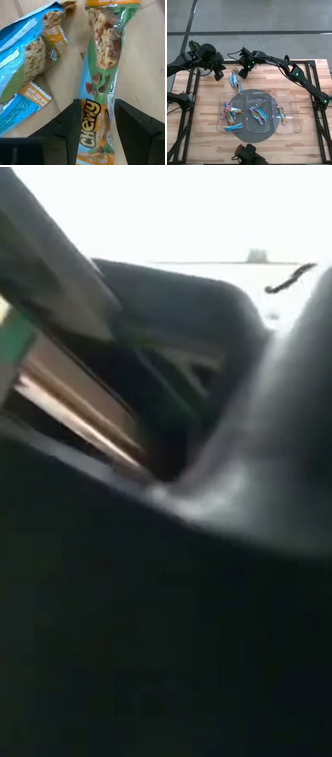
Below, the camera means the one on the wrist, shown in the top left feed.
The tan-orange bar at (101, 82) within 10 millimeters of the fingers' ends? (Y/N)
N
